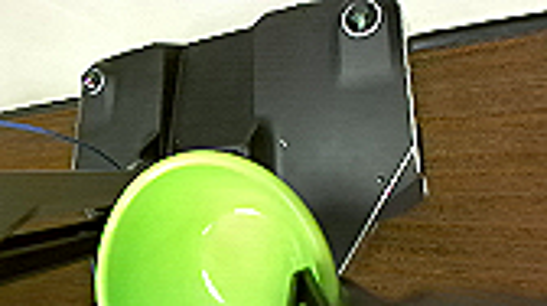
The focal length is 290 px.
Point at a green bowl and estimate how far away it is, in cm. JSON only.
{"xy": [213, 236], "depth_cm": 17.7}
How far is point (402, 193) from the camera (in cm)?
39.8
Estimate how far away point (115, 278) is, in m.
0.150
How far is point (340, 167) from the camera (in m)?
0.407
